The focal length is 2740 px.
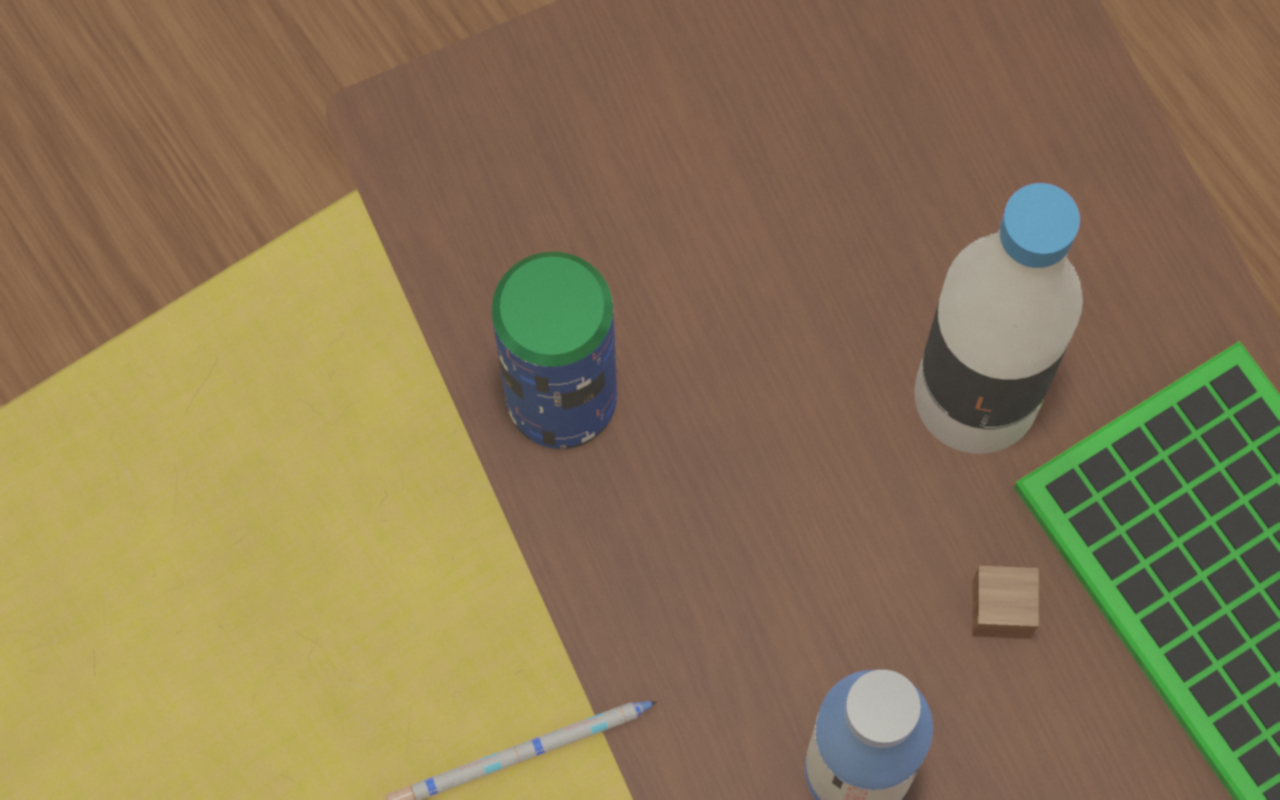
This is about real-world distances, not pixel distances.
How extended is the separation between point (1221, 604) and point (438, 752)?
36.8 cm

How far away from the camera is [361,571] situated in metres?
1.29

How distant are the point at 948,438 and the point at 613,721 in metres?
0.21

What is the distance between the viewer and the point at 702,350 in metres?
1.32

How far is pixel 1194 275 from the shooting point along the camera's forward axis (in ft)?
4.37

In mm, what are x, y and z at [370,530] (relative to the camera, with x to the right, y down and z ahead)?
(-127, 62, 1296)

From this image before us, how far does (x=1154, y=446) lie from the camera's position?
1288mm

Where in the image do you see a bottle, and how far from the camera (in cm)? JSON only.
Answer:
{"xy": [868, 738], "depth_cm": 111.5}

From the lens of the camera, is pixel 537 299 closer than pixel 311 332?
Yes

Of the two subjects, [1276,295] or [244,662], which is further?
[1276,295]

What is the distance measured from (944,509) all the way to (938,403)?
0.194ft

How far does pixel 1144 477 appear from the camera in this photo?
50.53 inches

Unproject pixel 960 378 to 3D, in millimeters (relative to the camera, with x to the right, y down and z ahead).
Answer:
(142, -10, 1216)

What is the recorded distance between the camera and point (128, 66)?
2028mm

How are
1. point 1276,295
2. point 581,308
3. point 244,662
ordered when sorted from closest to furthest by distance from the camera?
point 581,308 → point 244,662 → point 1276,295

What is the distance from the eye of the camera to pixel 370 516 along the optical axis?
1.30 metres

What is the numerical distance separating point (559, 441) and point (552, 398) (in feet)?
0.22

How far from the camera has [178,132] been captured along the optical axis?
6.600 ft
